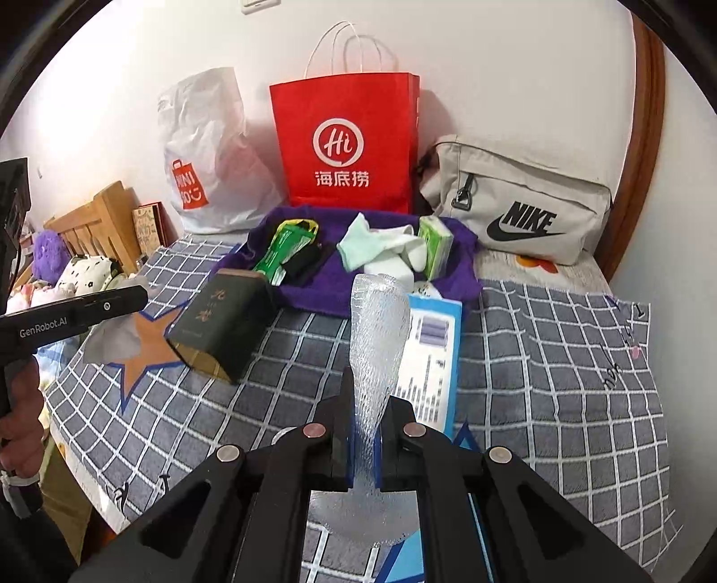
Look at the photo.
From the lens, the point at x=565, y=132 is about 14.0in away.
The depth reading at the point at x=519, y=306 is 13.0in.
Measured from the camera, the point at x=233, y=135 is 14.6in away.
